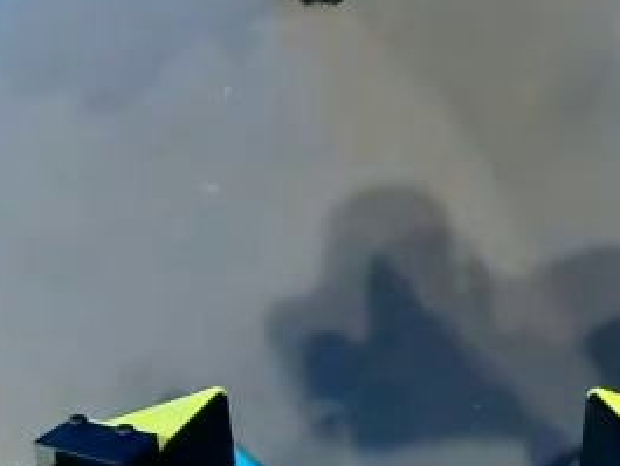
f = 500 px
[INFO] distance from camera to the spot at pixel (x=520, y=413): 251 millimeters
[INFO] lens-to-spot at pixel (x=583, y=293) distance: 249 millimeters
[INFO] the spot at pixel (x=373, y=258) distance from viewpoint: 276 millimeters
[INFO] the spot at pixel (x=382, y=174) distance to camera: 279 millimeters
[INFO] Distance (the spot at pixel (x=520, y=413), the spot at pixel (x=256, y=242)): 183 millimeters
